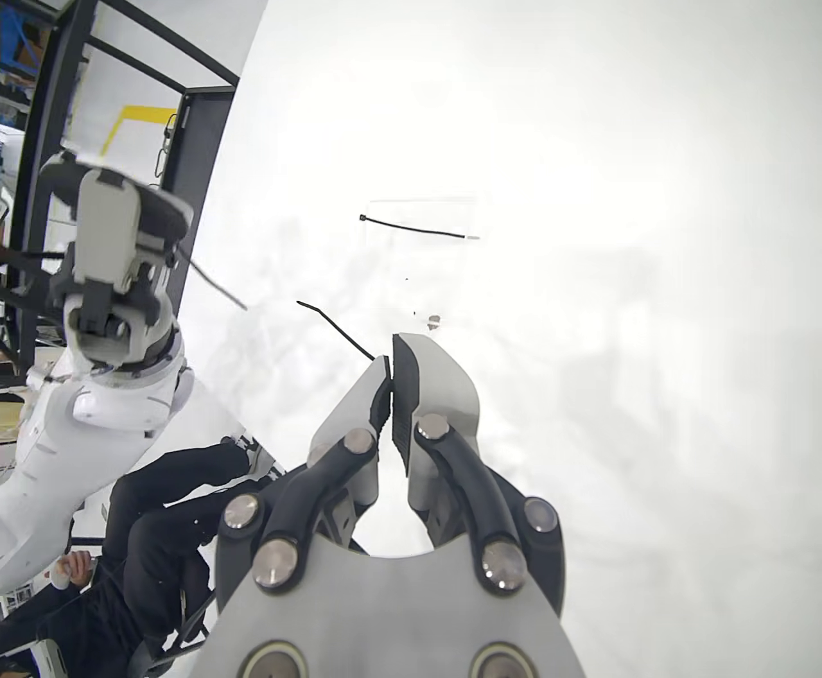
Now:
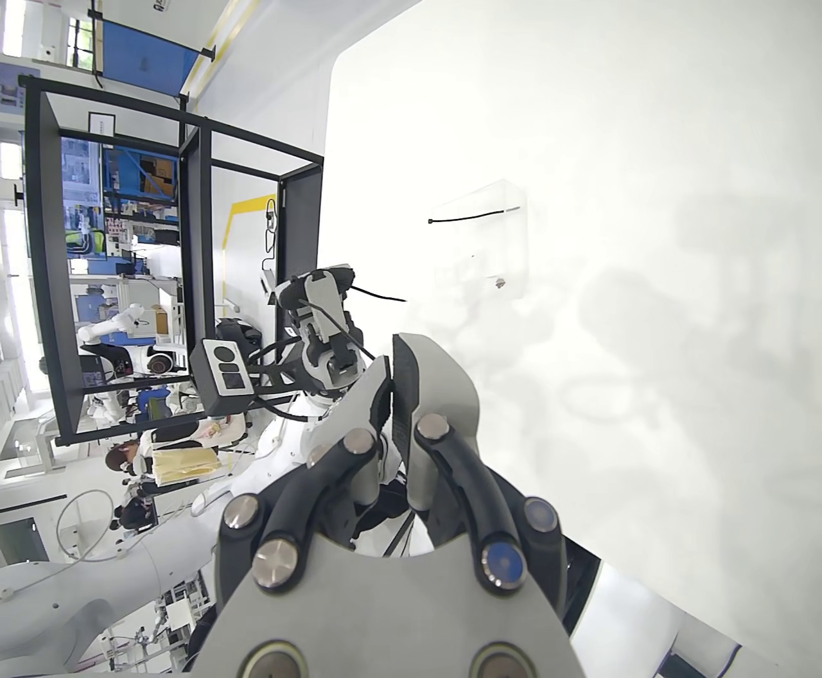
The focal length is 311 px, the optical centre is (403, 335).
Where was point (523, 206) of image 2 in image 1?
[480, 237]
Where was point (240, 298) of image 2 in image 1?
hidden
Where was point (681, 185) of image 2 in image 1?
[670, 281]
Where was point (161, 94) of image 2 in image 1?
out of view
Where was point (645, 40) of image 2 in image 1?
[680, 92]
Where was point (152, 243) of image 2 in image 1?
[12, 126]
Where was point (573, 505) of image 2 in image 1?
hidden
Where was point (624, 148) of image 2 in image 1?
[619, 213]
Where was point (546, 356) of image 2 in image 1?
hidden
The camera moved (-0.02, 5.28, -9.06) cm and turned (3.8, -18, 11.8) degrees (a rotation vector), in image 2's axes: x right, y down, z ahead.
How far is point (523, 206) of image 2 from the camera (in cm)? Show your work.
Match in image 1: (480, 237)
Lens distortion: small
With the camera's turn undone = (480, 237) rotated by (-3.8, 18, -11.8) degrees = (569, 223)
Shift in x = 569 - 523 = 46 px
Pixels from centre = 569 - 403 = 166 px
Depth = (focal length * move right - pixels from centre * move ahead) / shift = (311 * (-0.02) - 166 * (-9.06)) / 46 = (-6.22 - (-1503.96)) / 46 = 1497.74 / 46 = 32.6 cm
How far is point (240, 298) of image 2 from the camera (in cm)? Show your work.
Match in image 1: hidden, so can't triangulate
Depth ~ 286.3 cm
